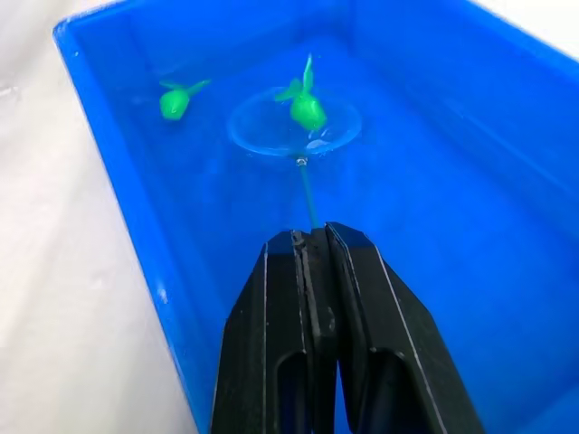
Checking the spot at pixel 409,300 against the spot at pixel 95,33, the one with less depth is the spot at pixel 409,300.
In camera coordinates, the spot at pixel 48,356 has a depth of 18.5 centimeters.
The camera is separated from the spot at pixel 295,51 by 25.9 centimeters.
